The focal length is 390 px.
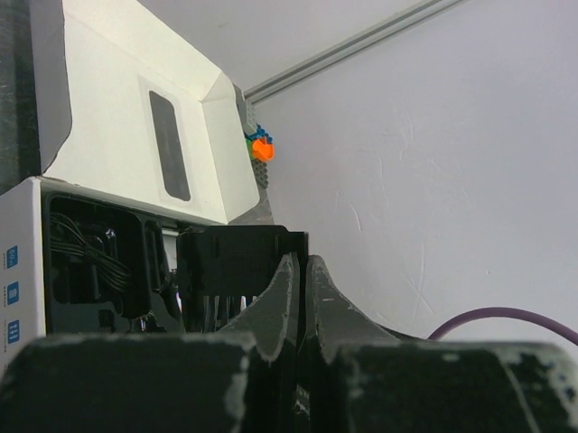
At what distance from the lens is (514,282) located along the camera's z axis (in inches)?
25.62

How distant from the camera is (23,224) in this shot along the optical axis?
0.316m

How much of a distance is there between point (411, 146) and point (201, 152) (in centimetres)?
41.8

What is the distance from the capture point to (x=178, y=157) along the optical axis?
0.508 metres

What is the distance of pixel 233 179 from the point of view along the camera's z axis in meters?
0.567

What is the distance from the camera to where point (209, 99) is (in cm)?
61.3

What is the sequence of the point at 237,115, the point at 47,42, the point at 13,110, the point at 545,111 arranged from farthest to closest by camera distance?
the point at 545,111 → the point at 237,115 → the point at 13,110 → the point at 47,42

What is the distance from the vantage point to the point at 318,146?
852 millimetres

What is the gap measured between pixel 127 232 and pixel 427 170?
55.3cm

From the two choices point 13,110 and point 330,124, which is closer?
point 13,110

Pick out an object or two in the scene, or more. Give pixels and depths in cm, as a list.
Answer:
- black comb attachment (232, 262): 15.3 cm

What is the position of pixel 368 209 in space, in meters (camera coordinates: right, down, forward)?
(0.160, -0.014, 0.783)

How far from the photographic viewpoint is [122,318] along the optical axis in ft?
1.186

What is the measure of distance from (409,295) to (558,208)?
295 mm

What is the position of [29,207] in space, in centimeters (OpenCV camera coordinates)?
(-20.3, -0.8, 31.6)

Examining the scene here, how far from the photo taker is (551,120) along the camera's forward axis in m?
0.658

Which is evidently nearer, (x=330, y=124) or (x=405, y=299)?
(x=405, y=299)

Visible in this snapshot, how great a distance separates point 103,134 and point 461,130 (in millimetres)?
609
